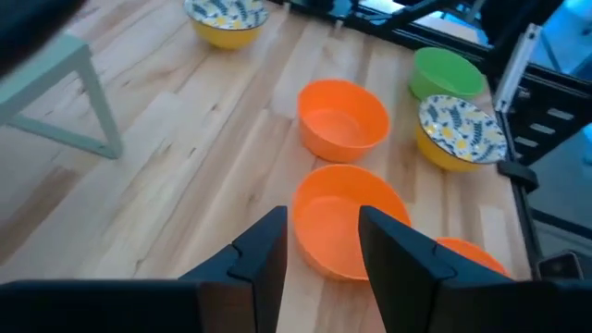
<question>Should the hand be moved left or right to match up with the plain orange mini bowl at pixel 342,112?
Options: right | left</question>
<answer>right</answer>
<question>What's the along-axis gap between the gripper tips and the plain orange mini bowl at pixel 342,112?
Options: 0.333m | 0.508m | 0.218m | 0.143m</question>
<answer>0.333m</answer>
